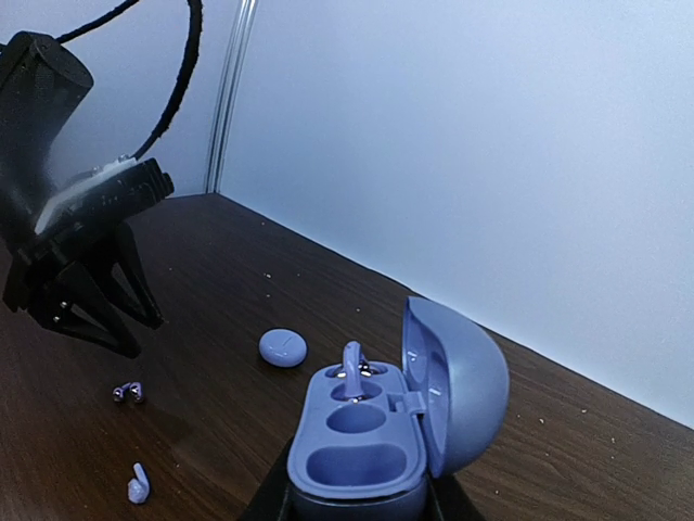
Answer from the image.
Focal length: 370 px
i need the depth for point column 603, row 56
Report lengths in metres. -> 0.394 metres.
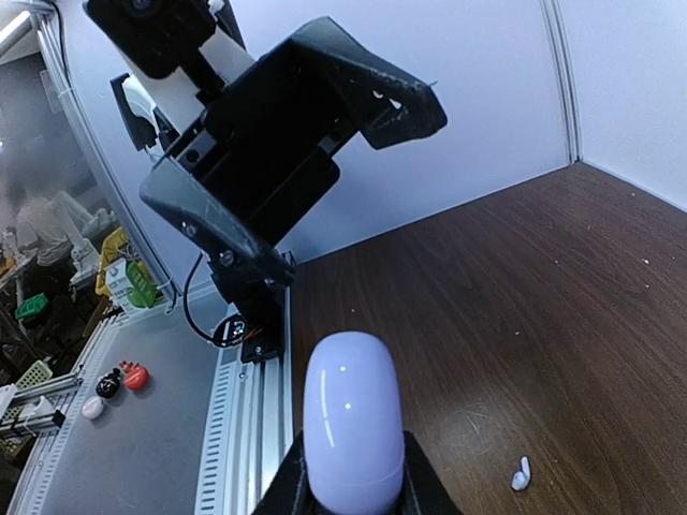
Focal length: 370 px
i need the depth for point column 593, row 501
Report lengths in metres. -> 0.209 metres.
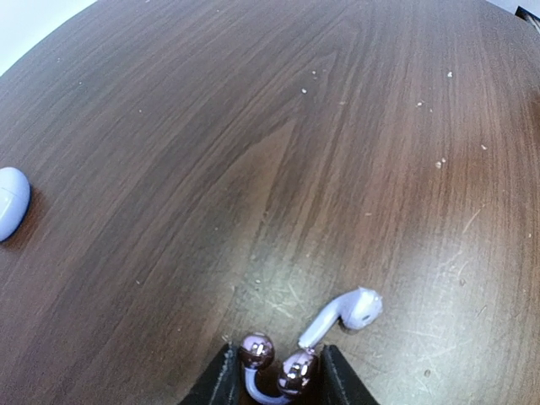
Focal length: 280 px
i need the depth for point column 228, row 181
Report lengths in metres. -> 0.133 metres.
